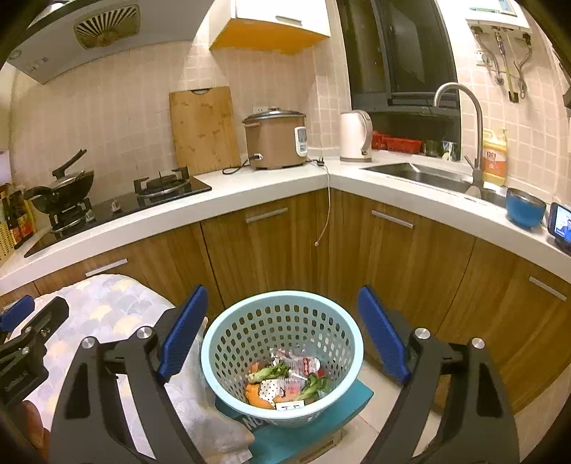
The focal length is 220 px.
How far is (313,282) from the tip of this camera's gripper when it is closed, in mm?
797

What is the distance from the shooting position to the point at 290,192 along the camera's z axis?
67.5 centimetres

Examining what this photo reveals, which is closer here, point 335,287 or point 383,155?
point 335,287

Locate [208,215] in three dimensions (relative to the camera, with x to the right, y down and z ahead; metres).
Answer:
(-0.201, -0.042, 0.556)

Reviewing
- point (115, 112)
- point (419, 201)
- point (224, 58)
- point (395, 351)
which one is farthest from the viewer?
point (224, 58)

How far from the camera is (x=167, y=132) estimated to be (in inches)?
34.70

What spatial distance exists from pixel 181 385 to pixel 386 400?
0.891 meters

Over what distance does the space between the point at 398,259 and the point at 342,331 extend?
0.333m

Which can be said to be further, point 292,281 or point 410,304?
point 292,281

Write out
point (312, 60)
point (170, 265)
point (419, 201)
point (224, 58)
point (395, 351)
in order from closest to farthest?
point (395, 351) < point (419, 201) < point (170, 265) < point (224, 58) < point (312, 60)

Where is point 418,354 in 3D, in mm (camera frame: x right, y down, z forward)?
(52, 48, 64)

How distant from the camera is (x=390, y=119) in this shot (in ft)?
3.383

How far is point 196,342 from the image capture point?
0.318 meters

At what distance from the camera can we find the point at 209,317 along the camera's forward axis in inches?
26.61

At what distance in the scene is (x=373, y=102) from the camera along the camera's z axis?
1.080m

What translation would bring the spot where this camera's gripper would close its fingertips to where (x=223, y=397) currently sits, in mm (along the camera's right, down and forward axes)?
(-87, 198, 107)

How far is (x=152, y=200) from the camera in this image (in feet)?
1.905

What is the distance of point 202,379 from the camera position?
0.261 m

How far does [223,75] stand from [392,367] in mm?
1274

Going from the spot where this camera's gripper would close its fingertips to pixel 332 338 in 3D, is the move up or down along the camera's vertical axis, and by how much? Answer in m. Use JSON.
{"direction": "down", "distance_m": 0.181}

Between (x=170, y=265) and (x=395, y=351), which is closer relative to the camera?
(x=395, y=351)

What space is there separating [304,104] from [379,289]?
108.3cm

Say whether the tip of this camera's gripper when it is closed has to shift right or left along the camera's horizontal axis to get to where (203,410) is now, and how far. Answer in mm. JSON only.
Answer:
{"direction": "left", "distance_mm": 105}

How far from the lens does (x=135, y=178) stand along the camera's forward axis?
86.8 centimetres

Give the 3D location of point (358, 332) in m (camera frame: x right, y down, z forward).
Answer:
(0.126, 0.170, 0.331)

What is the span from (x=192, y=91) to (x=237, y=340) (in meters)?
1.084

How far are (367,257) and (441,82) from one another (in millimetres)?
969
